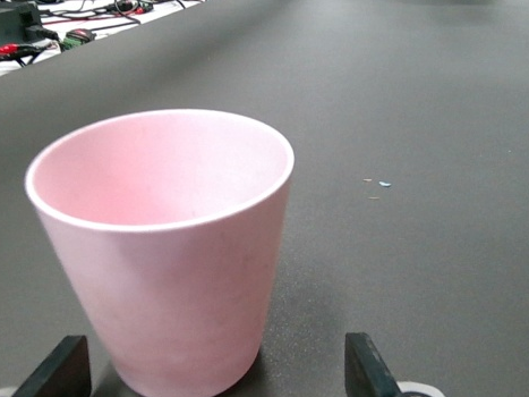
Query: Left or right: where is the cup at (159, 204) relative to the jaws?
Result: Left
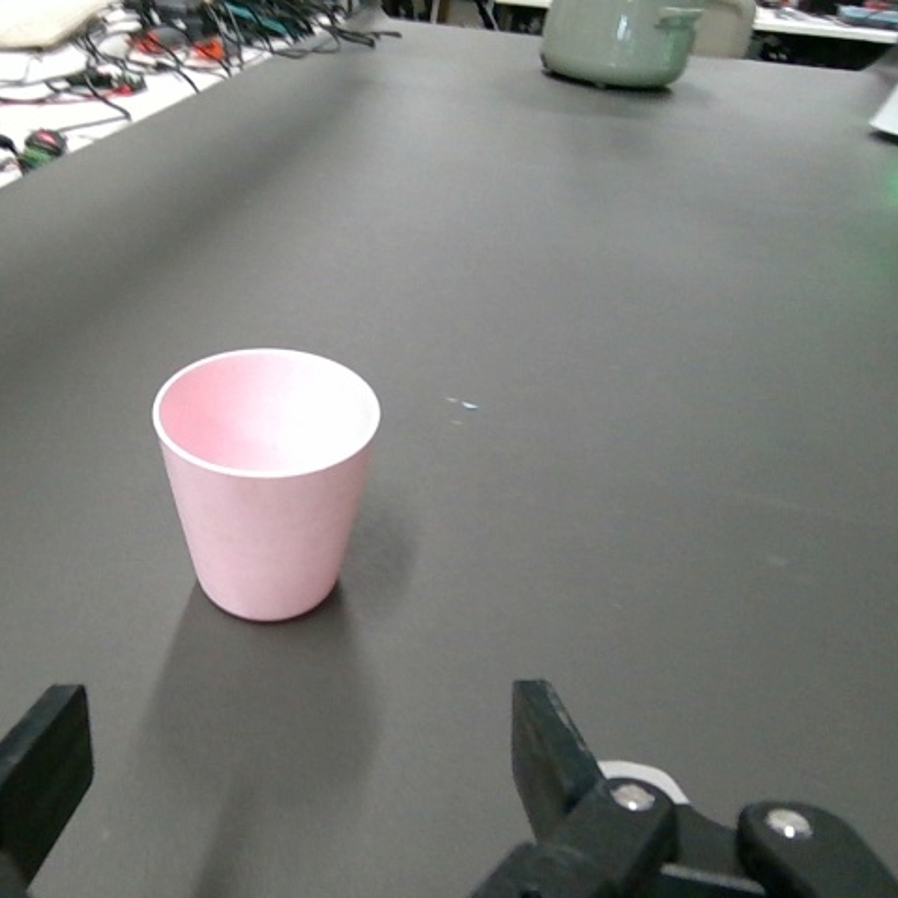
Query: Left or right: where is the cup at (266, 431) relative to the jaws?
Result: Left
